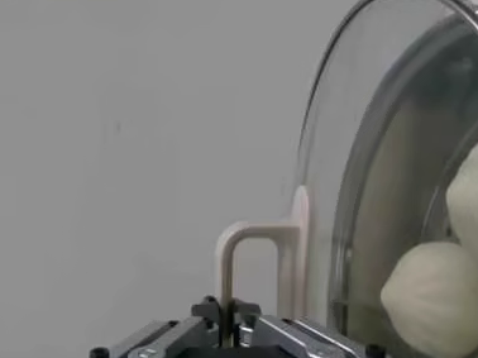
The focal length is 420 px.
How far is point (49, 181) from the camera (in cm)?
54.1
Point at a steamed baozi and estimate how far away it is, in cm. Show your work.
Location: (433, 292)
Edges: (434, 243), (434, 357)
Apparent span = 357 − 243 = 114 px
True span ≈ 7.4 cm
Distance from the camera = focal length × true span / apparent span = 420 × 7.4 / 114 = 27.3 cm
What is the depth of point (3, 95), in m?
0.553
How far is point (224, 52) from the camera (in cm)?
55.3
